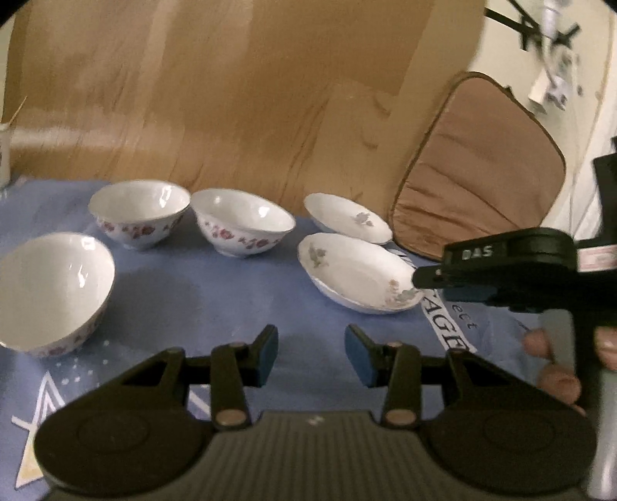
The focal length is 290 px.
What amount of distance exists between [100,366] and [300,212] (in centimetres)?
29.0

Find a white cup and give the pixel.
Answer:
[4, 154]

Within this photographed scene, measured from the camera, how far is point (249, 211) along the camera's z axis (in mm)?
247

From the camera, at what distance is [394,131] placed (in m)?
0.345

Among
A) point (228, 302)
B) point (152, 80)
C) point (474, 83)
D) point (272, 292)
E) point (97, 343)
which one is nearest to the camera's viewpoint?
point (97, 343)

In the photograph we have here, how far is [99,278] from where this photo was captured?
122mm

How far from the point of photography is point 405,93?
315mm

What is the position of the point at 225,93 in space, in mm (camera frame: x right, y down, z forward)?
(-108, -203, 289)

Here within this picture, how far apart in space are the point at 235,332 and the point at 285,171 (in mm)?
249

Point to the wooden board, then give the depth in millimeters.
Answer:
(231, 96), 293 millimeters

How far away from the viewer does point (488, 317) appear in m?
0.246

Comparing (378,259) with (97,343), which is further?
(378,259)

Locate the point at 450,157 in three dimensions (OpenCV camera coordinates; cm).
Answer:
(19.3, -15.1, 35.8)

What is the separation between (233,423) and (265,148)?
1.091ft

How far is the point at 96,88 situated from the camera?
24.3cm

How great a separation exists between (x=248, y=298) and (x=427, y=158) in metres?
0.314

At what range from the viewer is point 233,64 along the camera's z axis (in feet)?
0.888

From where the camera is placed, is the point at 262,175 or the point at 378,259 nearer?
the point at 378,259

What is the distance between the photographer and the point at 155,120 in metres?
0.288
